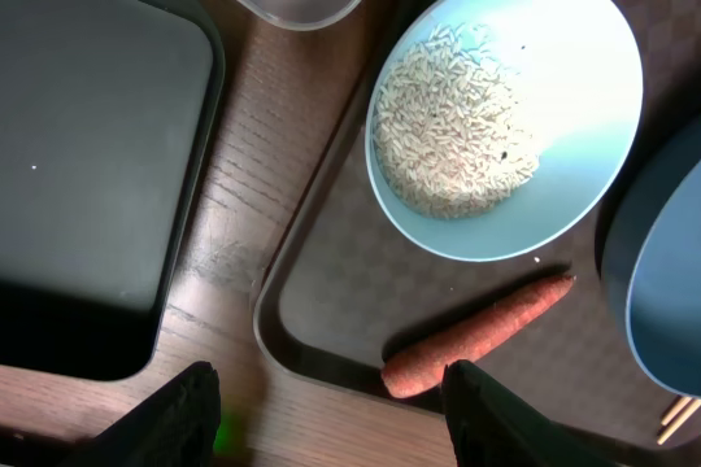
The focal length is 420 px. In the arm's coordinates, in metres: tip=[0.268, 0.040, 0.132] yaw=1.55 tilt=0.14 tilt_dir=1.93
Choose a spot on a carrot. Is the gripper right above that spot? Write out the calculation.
Carrot: at (467, 341)
Spot straight below the gripper: (290, 191)
Gap right in the image ≈ 0.102 m
Gap up in the image ≈ -0.088 m
Image right, in the arm's axes = (cos(yaw), sin(yaw)) = (cos(1.55), sin(1.55)) = (0.021, 1.000)
Image up, in the arm's axes = (-sin(yaw), cos(yaw)) = (-1.000, 0.021)
Move = gap right × image right + gap up × image up = 0.102 × (0.021, 1.000) + (-0.088) × (-1.000, 0.021) = (0.090, 0.100) m
Goal = tip + move = (0.268, 0.040) + (0.090, 0.100) = (0.358, 0.140) m
Length of the move = √(0.090² + 0.100²) = 0.135 m
Lined up (within 0.02 m)? 0.135 ≥ 0.02, so no
